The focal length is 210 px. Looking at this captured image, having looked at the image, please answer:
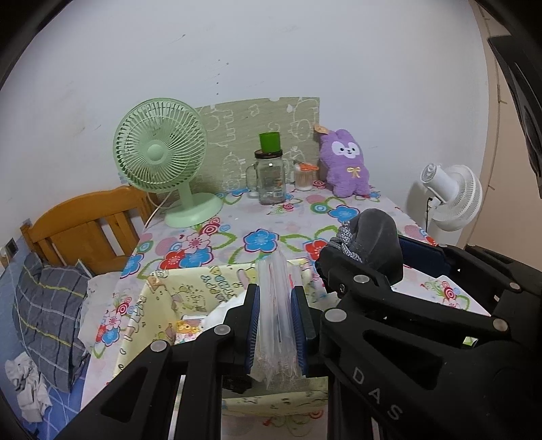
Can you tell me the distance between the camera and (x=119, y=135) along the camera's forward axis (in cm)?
30.9

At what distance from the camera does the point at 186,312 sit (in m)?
0.27

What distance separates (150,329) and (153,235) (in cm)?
35.7

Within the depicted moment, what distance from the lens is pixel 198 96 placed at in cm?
47.5

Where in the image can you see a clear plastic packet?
(278, 305)

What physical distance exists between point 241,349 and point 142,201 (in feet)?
2.23

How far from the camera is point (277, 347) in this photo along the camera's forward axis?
0.11 meters

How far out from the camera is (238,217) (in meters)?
0.52

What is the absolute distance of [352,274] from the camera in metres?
0.10

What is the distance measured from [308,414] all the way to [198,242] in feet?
1.31

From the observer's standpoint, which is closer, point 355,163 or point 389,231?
point 389,231

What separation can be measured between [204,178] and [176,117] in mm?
302

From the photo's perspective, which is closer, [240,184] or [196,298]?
[196,298]

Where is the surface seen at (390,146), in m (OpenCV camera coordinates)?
(0.444, -0.340, 0.646)

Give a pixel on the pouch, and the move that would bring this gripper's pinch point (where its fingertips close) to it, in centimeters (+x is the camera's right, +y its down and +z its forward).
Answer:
[376, 237], offset (6.5, -3.4, -1.1)

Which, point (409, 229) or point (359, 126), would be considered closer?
point (409, 229)

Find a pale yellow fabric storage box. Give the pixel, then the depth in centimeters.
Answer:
[163, 305], 23.2 centimeters

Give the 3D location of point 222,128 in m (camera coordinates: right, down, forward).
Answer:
(-0.151, -0.322, 0.547)

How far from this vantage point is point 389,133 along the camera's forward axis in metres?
0.62

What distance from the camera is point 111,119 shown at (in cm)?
43.3
